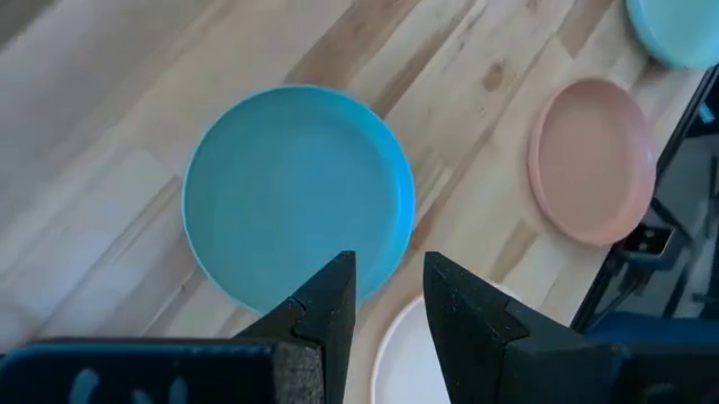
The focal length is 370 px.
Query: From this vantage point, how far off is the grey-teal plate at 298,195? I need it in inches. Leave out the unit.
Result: 12.0
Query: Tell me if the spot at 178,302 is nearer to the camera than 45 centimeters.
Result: yes
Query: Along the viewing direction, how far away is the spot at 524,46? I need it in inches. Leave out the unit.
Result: 15.5
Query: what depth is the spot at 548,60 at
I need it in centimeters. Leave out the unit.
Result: 40.6
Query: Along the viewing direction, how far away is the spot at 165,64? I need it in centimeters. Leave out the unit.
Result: 27.2
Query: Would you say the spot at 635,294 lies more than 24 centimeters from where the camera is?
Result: yes
